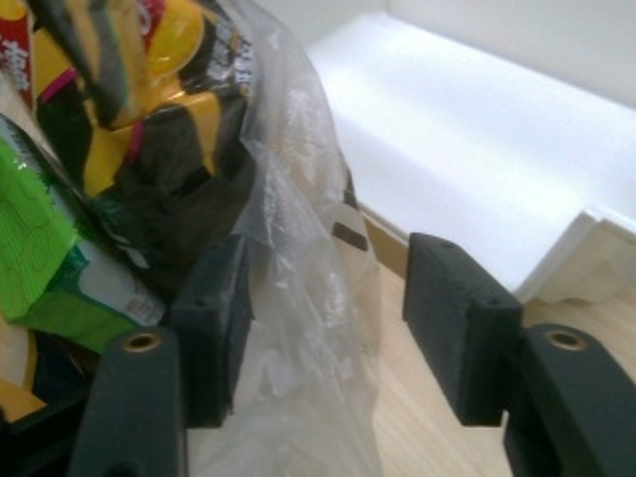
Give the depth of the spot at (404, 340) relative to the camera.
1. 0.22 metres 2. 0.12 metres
1.
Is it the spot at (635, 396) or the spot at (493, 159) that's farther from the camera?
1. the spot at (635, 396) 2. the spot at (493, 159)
2.
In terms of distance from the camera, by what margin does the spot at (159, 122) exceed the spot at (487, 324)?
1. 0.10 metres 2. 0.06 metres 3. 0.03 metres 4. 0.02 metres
3.
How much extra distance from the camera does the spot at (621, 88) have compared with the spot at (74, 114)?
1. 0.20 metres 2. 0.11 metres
1.
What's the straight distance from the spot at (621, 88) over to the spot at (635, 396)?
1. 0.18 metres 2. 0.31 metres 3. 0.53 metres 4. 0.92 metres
2.
